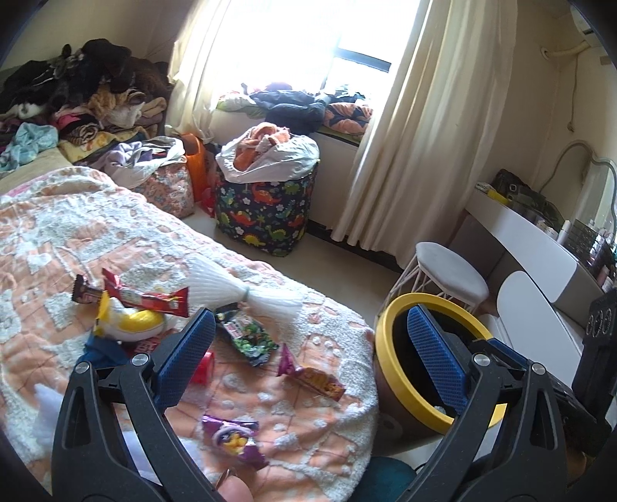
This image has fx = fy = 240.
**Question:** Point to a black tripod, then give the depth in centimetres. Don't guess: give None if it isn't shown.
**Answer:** None

**Question:** Find the yellow-rimmed bin. Give the pixel, then the depth in centimetres. Don't guess: give None if it isn't shown.
**Answer:** (390,371), 23 centimeters

